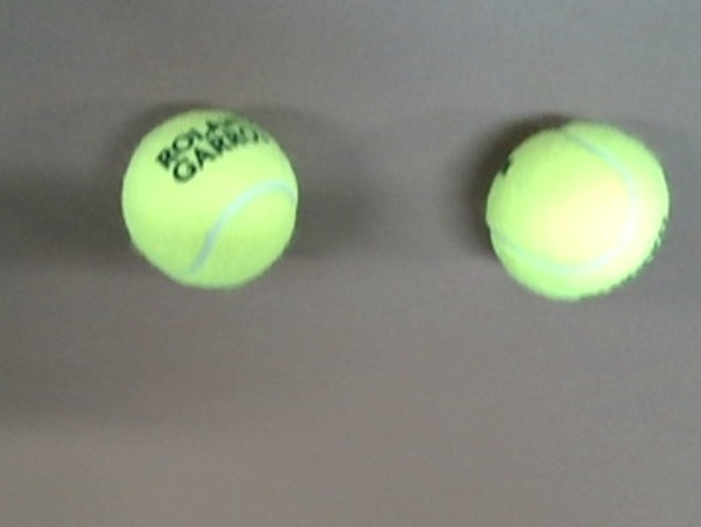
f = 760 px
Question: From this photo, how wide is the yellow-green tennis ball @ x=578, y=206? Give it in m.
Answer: About 0.06 metres

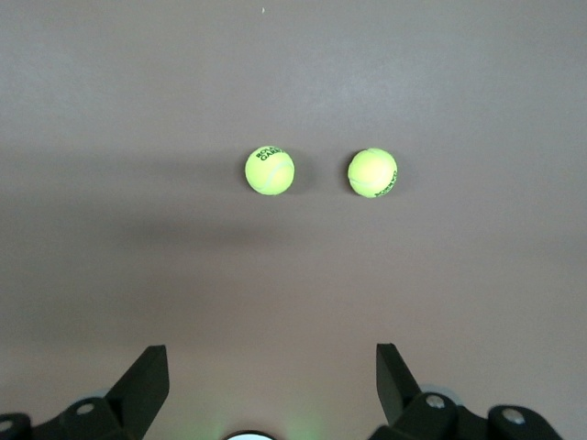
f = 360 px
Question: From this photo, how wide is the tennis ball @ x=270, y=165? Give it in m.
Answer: About 0.07 metres

